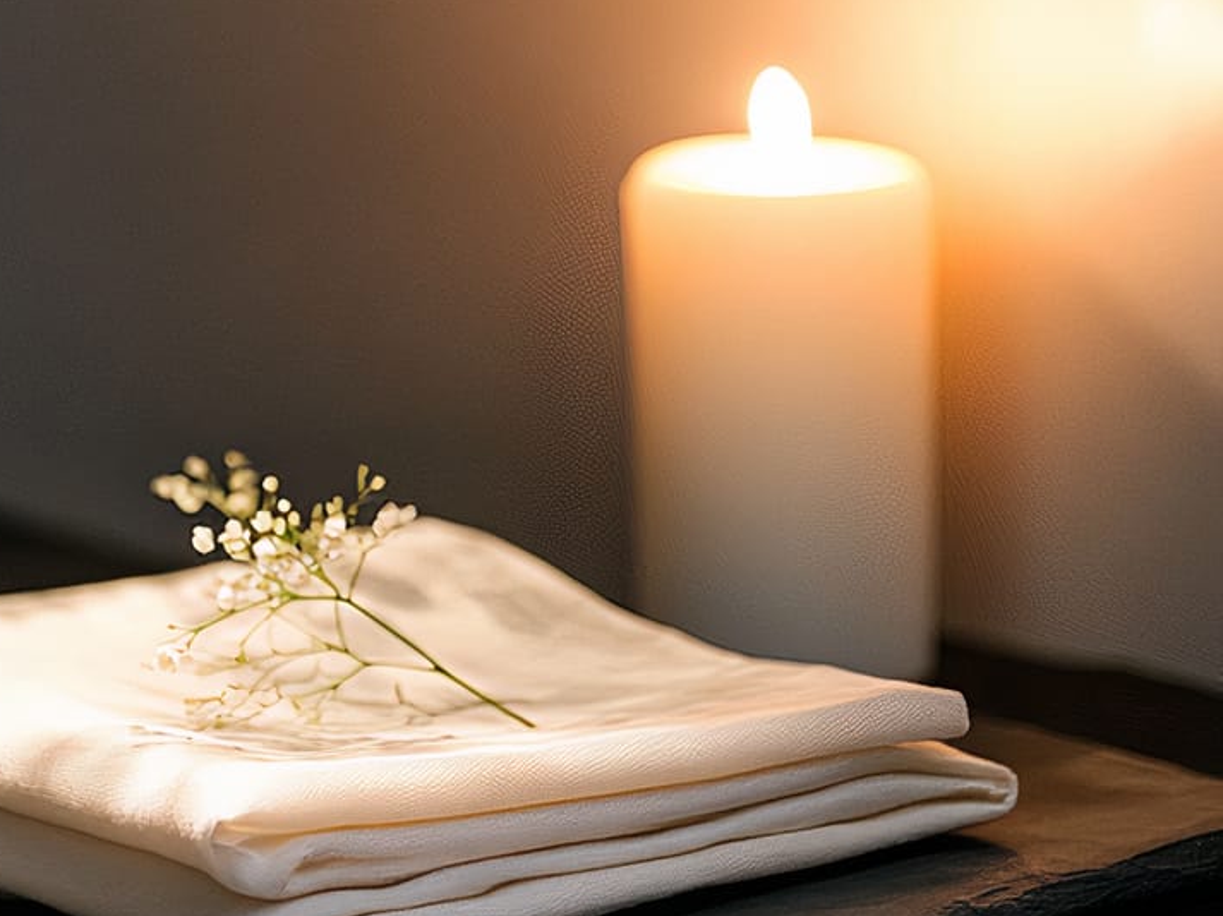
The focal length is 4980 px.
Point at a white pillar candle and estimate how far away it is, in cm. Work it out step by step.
Position in the image: (786, 391)
Opposite edges: (760, 78), (807, 659)
Size in the image = √((807 - 760)² + (659 - 78)²) = 583 px
Real size ≈ 14.0 cm
Depth = focal length × real size / size in the image = 4980 × 14.0 / 583 = 119.6 cm
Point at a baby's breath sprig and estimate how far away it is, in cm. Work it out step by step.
Position in the image: (294, 597)
Opposite edges: (175, 474), (529, 728)
Size in the image = √((529 - 175)² + (728 - 474)²) = 436 px
Real size ≈ 9.8 cm
Depth = focal length × real size / size in the image = 4980 × 9.8 / 436 = 111.9 cm
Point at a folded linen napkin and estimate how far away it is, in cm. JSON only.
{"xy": [350, 788], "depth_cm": 99.2}
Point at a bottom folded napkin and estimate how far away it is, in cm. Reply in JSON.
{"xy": [371, 884], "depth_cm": 99.9}
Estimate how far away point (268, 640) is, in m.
1.123
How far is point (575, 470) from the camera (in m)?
1.345
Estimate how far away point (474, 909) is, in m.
1.004
